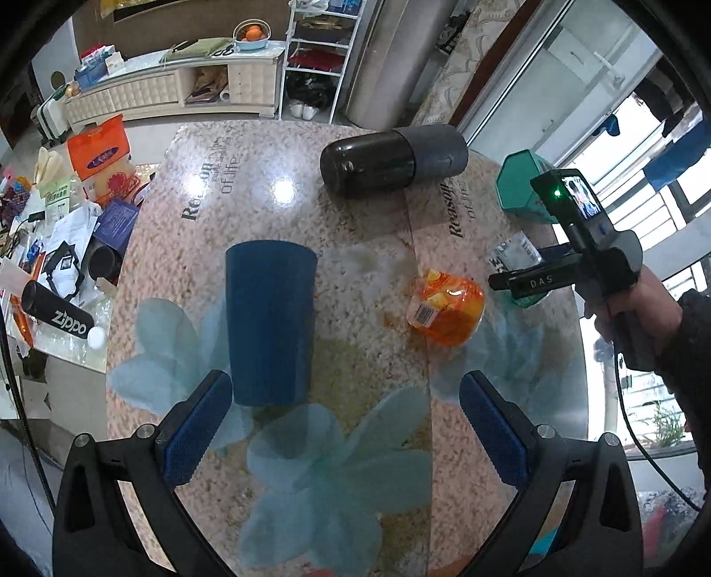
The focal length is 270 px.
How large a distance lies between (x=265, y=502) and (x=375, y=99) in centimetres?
163.5

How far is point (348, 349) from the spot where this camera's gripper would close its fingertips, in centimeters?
11.8

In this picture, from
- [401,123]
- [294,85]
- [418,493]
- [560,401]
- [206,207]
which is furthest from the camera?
[401,123]

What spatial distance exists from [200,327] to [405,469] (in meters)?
0.23

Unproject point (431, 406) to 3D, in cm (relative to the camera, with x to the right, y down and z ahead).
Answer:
(8.0, 11.0, 24.6)

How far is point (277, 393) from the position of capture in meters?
0.17

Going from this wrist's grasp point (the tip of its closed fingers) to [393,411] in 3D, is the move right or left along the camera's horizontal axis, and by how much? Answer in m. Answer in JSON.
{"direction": "right", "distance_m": 0.041}

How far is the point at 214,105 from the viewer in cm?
117.3

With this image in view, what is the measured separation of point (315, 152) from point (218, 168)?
0.13 m

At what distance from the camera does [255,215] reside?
271 millimetres

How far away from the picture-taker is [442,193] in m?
0.34

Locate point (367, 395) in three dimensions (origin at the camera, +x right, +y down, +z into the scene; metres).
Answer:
(0.016, 0.092, 0.237)

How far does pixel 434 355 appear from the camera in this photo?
0.867 feet

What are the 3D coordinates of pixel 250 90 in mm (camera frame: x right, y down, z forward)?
(-549, -1130, 1120)

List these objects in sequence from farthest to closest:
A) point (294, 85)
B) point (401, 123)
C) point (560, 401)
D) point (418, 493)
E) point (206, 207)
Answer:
point (401, 123)
point (294, 85)
point (560, 401)
point (206, 207)
point (418, 493)

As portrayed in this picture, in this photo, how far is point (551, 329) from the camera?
319mm

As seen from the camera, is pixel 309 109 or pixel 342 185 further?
pixel 309 109

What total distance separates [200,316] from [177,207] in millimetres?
136

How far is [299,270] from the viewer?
189 mm

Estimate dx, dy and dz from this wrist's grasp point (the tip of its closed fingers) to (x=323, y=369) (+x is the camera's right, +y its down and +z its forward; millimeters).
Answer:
(-23, 31, 106)

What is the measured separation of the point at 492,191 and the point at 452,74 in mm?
1089

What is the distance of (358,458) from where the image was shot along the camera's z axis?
215 millimetres

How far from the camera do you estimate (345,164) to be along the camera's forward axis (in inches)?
9.66

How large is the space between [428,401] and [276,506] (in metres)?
0.18

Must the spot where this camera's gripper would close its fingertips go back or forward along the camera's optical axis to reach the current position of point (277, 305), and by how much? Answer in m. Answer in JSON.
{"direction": "forward", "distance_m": 0.049}

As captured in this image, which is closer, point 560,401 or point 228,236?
point 228,236

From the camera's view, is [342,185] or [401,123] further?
[401,123]
